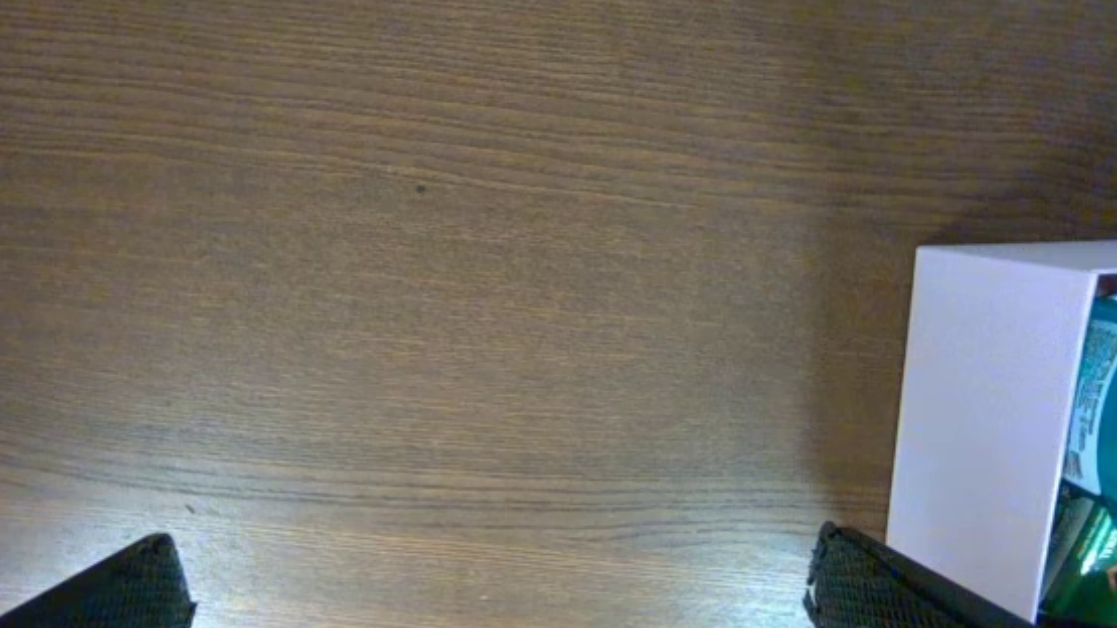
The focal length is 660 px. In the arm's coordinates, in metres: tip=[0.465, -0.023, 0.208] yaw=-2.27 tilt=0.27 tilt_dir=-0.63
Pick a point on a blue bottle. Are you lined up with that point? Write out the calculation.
Blue bottle: at (1105, 457)
Spot straight below the gripper: (514, 321)
Gap right in the picture ≈ 0.195 m
Gap up in the picture ≈ -0.025 m
Picture right, in the arm's axes = (cos(yaw), sin(yaw)) = (cos(-2.27), sin(-2.27)) = (-0.644, -0.765)
Picture up, in the arm's axes = (-sin(yaw), cos(yaw)) = (0.765, -0.644)
Move = gap right × picture right + gap up × picture up = 0.195 × (-0.644, -0.765) + (-0.025) × (0.765, -0.644) = (-0.145, -0.133) m
New position = tip + move = (0.465, -0.023) + (-0.145, -0.133) = (0.320, -0.156) m
Distance to move = √((-0.145)² + (-0.133)²) = 0.197 m
Lined up (within 0.02 m)? 0.197 ≥ 0.02, so no
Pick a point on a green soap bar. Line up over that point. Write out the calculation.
Green soap bar: at (1097, 558)
Spot straight below the gripper: (514, 321)
Gap right in the picture ≈ 0.269 m
Gap up in the picture ≈ -0.101 m
Picture right, in the arm's axes = (cos(yaw), sin(yaw)) = (cos(-2.27), sin(-2.27)) = (-0.644, -0.765)
Picture up, in the arm's axes = (-sin(yaw), cos(yaw)) = (0.765, -0.644)
Move = gap right × picture right + gap up × picture up = 0.269 × (-0.644, -0.765) + (-0.101) × (0.765, -0.644) = (-0.251, -0.141) m
New position = tip + move = (0.465, -0.023) + (-0.251, -0.141) = (0.214, -0.164) m
Distance to move = √((-0.251)² + (-0.141)²) = 0.288 m
Lined up before the move (within 0.02 m)? 0.288 ≥ 0.02, so no
